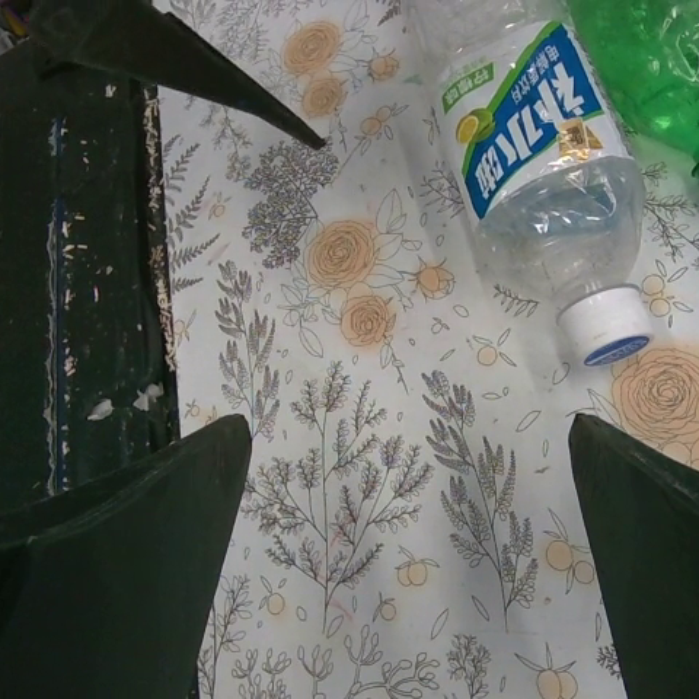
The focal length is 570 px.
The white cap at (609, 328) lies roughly 91 millimeters from the fingertips.
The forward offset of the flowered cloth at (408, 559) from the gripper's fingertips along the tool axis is 9 millimeters.
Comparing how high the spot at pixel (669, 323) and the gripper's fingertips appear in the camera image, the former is higher.
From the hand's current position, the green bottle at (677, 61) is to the right.
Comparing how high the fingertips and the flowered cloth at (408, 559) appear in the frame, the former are higher.
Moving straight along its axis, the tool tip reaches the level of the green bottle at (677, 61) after 168 millimeters.
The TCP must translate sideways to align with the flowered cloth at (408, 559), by 1 millimeter left.
